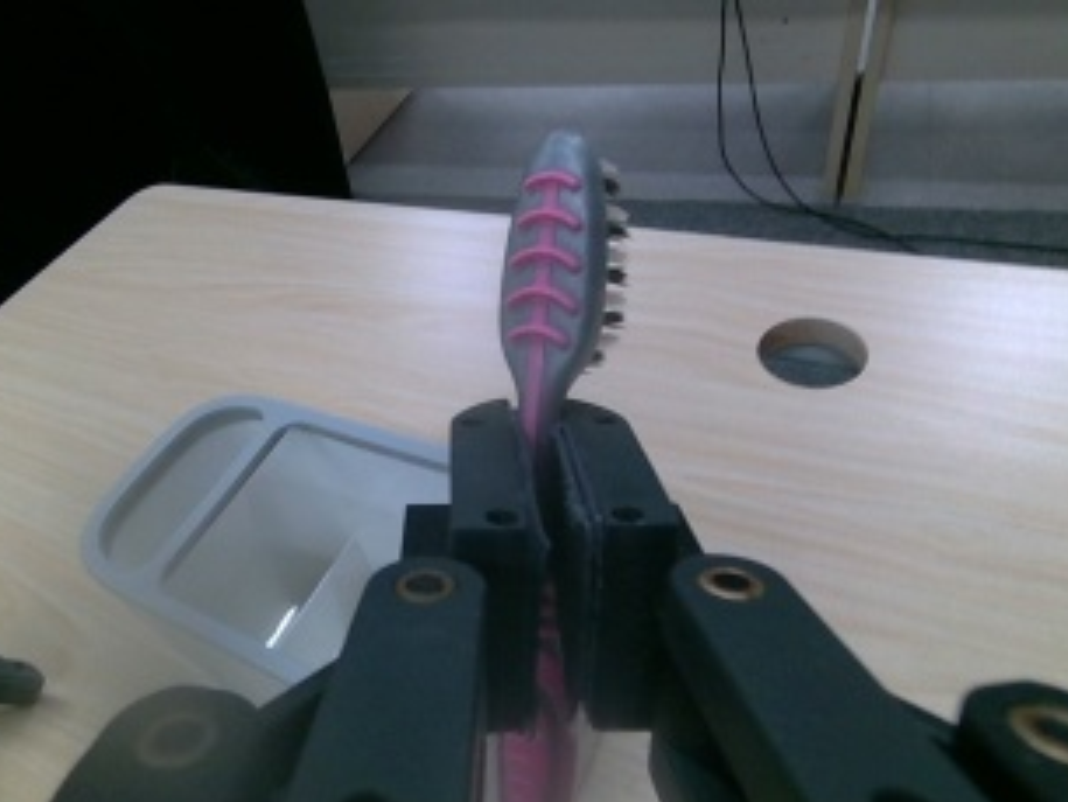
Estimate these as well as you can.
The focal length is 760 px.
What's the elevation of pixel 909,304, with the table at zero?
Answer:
About 0.0 centimeters
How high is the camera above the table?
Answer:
About 28.1 centimeters
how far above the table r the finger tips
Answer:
About 19.5 centimeters
